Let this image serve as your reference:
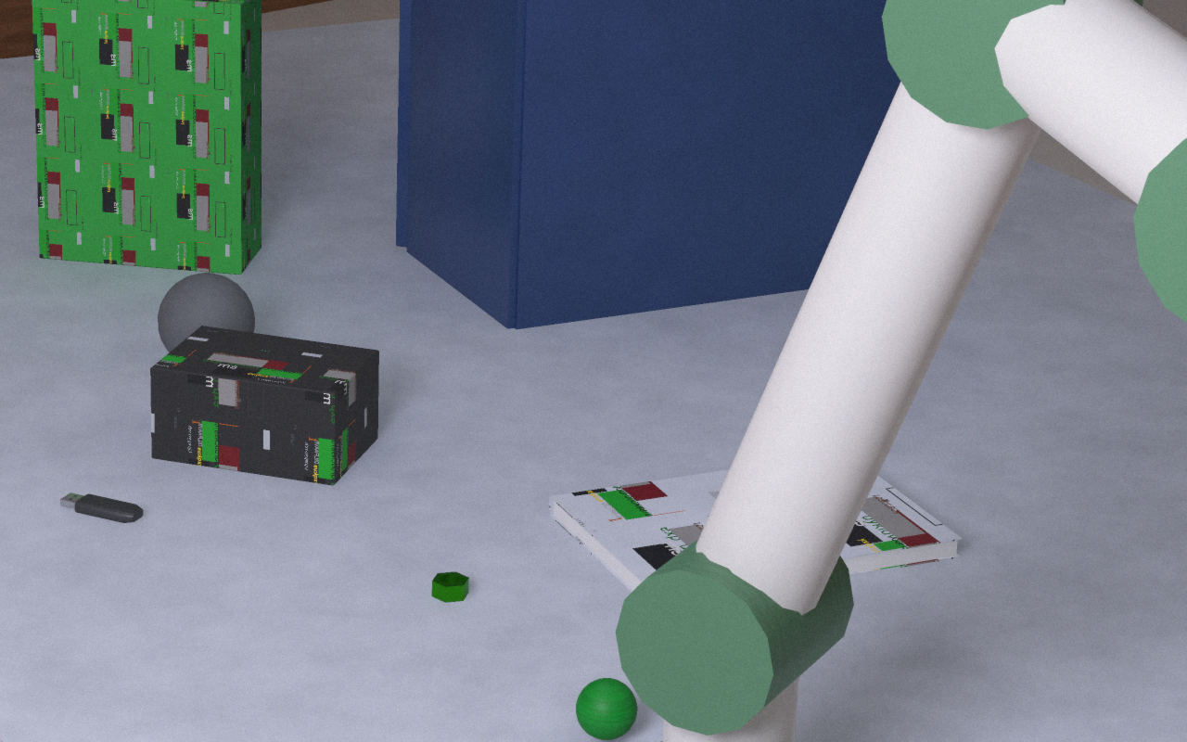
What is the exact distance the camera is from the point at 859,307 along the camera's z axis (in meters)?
1.331

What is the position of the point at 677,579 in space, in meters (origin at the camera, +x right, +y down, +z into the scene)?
(0.039, 0.098, 1.407)

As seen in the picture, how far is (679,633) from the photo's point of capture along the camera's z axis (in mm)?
1416

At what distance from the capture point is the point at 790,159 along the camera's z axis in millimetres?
2230

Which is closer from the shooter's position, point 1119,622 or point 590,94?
point 1119,622

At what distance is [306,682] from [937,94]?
56.1cm

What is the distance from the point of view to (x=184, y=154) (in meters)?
2.229

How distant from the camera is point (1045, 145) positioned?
5.314m

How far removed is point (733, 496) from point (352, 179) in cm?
114.1

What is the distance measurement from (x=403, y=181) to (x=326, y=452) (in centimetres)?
46.5

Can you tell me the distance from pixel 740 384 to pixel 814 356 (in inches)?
28.96

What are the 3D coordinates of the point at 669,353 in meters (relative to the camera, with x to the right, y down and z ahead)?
(0.054, -0.012, 2.138)

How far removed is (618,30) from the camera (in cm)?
212.5

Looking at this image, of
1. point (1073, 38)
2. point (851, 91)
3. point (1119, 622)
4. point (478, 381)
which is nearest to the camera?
point (1073, 38)

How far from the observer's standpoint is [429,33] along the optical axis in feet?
7.310

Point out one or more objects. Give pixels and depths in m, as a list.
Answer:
- plug [103, 507]: 1.831 m
- ball [203, 308]: 2.034 m

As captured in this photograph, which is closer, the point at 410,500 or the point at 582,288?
the point at 410,500

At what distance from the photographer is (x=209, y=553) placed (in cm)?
179.4
